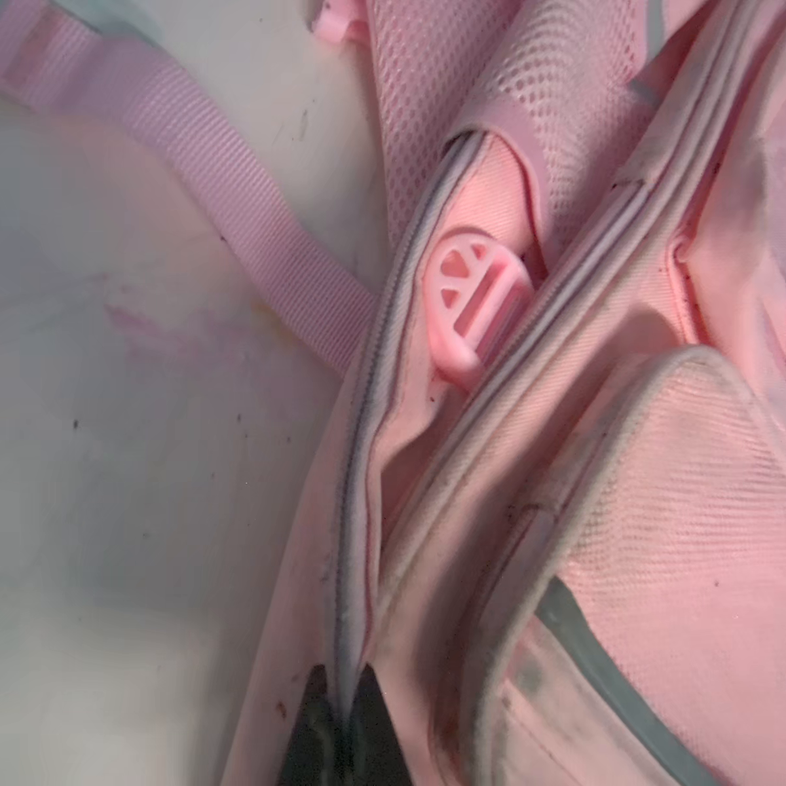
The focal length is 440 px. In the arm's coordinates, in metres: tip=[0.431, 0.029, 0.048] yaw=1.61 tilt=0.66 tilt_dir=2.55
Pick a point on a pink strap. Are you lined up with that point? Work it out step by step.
Pink strap: at (60, 69)
Going straight down, the gripper lands at: (280, 622)
Error right in the picture ≈ -0.059 m
Error up in the picture ≈ 0.137 m
Picture right, in the arm's axes = (cos(yaw), sin(yaw)) = (cos(1.61), sin(1.61)) = (-0.039, 0.999)
Picture up, in the arm's axes = (-sin(yaw), cos(yaw)) = (-0.999, -0.039)
Move = error right × picture right + error up × picture up = -0.059 × (-0.039, 0.999) + 0.137 × (-0.999, -0.039) = (-0.135, -0.064) m
New position = tip + move = (0.431, 0.029) + (-0.135, -0.064) = (0.296, -0.035) m
Distance to move = √((-0.135)² + (-0.064)²) = 0.149 m
Lined up (within 0.02 m)? 0.149 ≥ 0.02, so no
